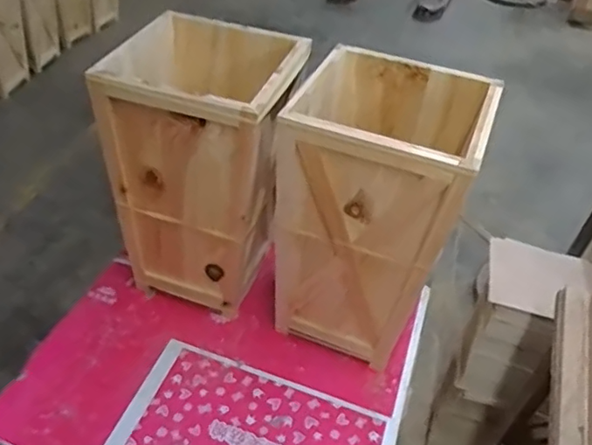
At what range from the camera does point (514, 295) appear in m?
1.00

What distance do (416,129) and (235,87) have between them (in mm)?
302

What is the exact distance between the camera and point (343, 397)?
0.95 metres

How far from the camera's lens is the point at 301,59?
2.916 feet

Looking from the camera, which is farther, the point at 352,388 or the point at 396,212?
the point at 352,388

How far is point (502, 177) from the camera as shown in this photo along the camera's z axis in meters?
2.58

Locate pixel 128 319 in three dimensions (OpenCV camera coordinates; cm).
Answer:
(-29.9, 17.3, 99.6)

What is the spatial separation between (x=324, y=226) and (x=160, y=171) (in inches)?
10.63

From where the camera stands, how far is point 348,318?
93.2 cm

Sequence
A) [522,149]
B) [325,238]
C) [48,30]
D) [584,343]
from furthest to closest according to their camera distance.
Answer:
[522,149] > [48,30] > [325,238] > [584,343]

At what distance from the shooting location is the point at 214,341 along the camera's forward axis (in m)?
0.98

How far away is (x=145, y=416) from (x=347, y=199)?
0.46 meters

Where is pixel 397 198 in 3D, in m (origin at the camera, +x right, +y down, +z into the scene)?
(0.131, -0.031, 0.761)

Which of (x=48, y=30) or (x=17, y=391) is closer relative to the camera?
(x=17, y=391)

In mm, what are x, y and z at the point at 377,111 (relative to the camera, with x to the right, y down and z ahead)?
(130, -178, 946)

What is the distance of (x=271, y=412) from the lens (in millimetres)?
901

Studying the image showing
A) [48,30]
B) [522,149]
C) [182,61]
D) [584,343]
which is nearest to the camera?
[584,343]

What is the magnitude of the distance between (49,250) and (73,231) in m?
0.09

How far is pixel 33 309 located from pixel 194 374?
30.83 inches

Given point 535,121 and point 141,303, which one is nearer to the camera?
point 141,303

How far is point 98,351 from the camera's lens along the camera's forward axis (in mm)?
929

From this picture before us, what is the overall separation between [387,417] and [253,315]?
0.28 metres

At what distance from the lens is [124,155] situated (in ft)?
2.83
